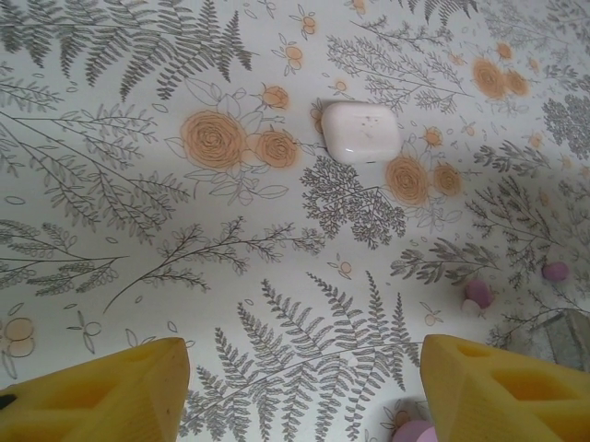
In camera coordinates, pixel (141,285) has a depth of 18.5 cm.
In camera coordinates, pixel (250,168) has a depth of 22.7 cm.
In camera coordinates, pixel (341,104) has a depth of 24.9 cm.
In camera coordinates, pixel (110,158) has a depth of 19.6 cm.
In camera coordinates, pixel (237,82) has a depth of 24.1 cm.
